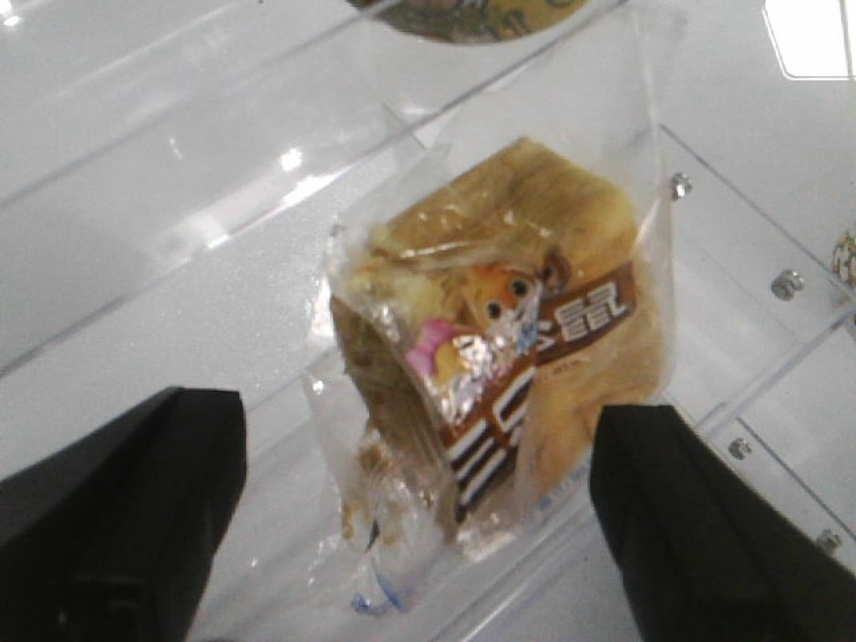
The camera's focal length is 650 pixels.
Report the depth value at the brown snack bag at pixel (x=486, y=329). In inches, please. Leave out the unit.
4.9
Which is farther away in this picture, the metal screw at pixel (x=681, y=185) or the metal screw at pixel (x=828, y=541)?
metal screw at pixel (x=681, y=185)
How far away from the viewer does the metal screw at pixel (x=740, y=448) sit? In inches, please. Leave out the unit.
11.5
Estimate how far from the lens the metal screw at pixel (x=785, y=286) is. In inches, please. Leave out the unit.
12.9
